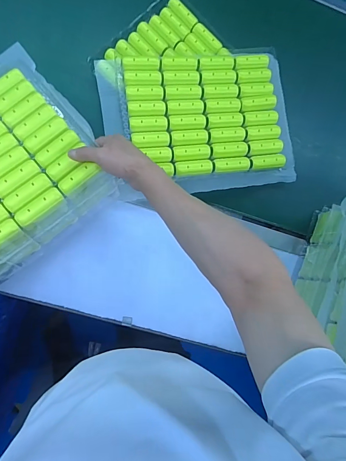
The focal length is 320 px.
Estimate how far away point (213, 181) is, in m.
0.660
